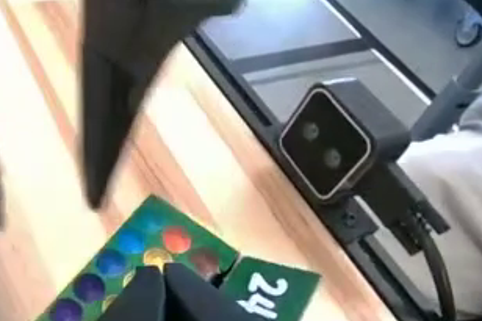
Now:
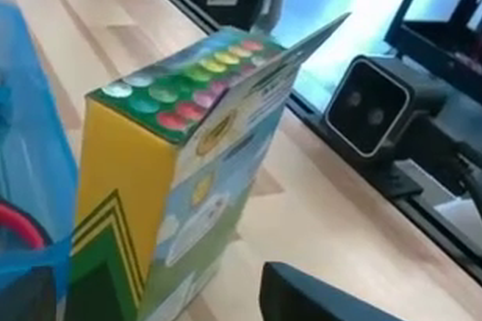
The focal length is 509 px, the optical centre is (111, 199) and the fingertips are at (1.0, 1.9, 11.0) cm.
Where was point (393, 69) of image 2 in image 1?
[352, 106]
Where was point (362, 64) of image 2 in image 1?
[320, 95]
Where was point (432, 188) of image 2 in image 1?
[386, 236]
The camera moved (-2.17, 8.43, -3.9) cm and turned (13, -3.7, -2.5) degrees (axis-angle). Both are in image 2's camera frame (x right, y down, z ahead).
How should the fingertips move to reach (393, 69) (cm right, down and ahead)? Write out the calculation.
Match in image 1: (352, 106)
Lens distortion: small
Without the rotation = (352, 106) rotated by (-13, 3.7, 2.5) degrees = (391, 233)
Disparity in y = 233 - 69 = 164 px
Pixels from centre = 233 - 199 = 34 px
Depth = (focal length * move down - pixels from centre * move ahead) / disparity = (509 * 8.43 - 34 * (-3.9)) / 164 = (4290.87 - (-132.6)) / 164 = 4423.47 / 164 = 27.0 cm
Right of the camera = (x - centre x) * depth / focal length = (393 - 111) * 27.0 / 509 = 15.0 cm
Down from the camera = (y - centre y) * depth / focal length = (69 - 199) * 27.0 / 509 = -6.9 cm
From the fingertips = (right, down, depth) - fingertips = (15.0, -6.9, 27.0) - (1.0, 1.9, 11.0) = (14.0, -8.8, 16.0) cm
Is that point where the fingertips would close? no
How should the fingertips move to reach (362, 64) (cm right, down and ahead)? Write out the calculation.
Match in image 1: (320, 95)
Lens distortion: small
Without the rotation = (320, 95) rotated by (-13, 3.7, 2.5) degrees = (357, 221)
Disparity in y = 221 - 64 = 157 px
Pixels from centre = 221 - 199 = 22 px
Depth = (focal length * move down - pixels from centre * move ahead) / disparity = (509 * 8.43 - 22 * (-3.9)) / 157 = (4290.87 - (-85.8)) / 157 = 4376.67 / 157 = 27.9 cm
Right of the camera = (x - centre x) * depth / focal length = (362 - 111) * 27.9 / 509 = 13.8 cm
Down from the camera = (y - centre y) * depth / focal length = (64 - 199) * 27.9 / 509 = -7.4 cm
From the fingertips = (right, down, depth) - fingertips = (13.8, -7.4, 27.9) - (1.0, 1.9, 11.0) = (12.8, -9.3, 16.9) cm
Is that point where the fingertips would close? no
